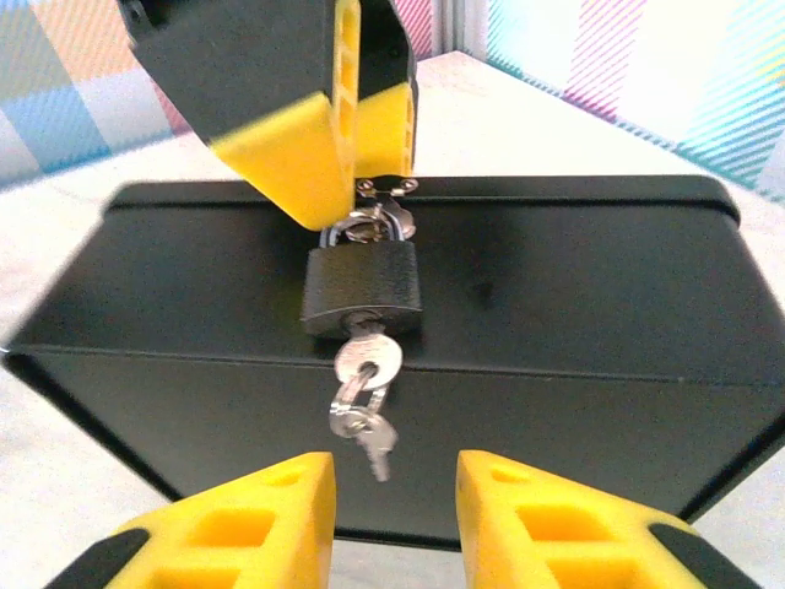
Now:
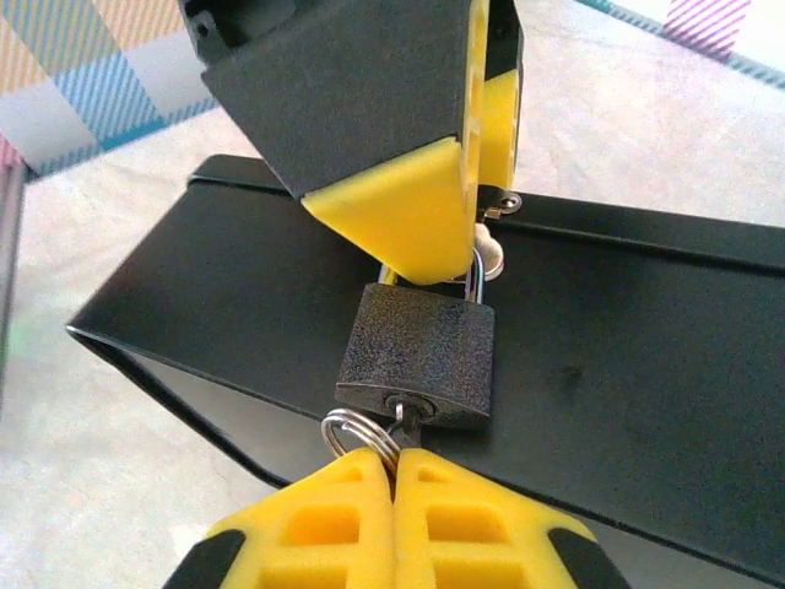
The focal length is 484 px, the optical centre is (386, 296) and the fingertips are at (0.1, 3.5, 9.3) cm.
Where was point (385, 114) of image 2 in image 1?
[271, 76]
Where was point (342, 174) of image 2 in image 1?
[239, 122]
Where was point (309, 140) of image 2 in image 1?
[215, 96]
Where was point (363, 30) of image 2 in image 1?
[256, 12]
